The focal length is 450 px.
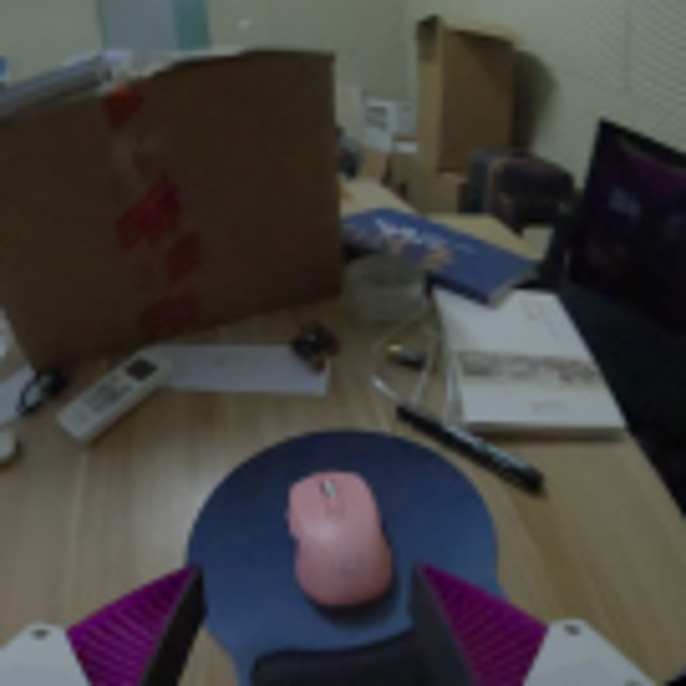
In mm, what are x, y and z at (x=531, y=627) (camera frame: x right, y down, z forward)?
(54, 74, 94)

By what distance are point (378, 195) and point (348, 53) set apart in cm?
299.3

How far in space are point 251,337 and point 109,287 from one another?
6.88 inches

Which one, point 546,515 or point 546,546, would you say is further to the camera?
point 546,515

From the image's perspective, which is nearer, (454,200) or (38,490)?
(38,490)

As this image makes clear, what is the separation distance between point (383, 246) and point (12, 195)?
482 millimetres

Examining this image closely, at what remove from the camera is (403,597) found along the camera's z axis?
259 millimetres

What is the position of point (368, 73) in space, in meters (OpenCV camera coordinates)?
(0.271, -2.270, 3.218)

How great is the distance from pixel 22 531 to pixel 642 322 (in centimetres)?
144.0

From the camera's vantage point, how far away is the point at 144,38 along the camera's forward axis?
8.523ft

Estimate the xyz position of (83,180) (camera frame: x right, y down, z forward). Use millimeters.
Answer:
(-250, -172, 367)

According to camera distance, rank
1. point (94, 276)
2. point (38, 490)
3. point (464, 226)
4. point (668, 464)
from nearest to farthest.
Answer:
1. point (38, 490)
2. point (94, 276)
3. point (668, 464)
4. point (464, 226)

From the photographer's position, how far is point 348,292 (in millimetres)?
533

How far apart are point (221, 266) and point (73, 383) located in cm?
22.1

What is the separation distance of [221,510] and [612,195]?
4.333 feet

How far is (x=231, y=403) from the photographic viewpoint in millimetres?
420

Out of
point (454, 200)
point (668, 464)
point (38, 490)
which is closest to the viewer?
point (38, 490)

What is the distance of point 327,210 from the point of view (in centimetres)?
50.5

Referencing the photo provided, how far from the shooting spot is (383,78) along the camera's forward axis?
3.27m

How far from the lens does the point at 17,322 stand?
1.352 ft

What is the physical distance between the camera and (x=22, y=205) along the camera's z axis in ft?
1.15

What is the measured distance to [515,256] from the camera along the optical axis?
658 millimetres

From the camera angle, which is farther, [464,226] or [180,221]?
[464,226]
